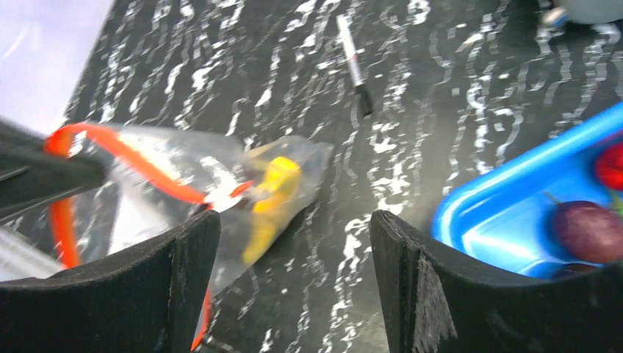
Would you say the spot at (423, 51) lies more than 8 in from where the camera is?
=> yes
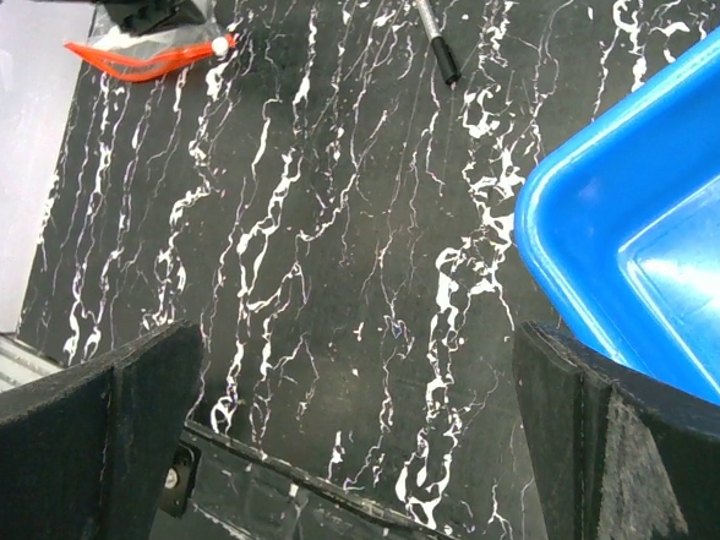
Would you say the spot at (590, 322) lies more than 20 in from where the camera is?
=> no
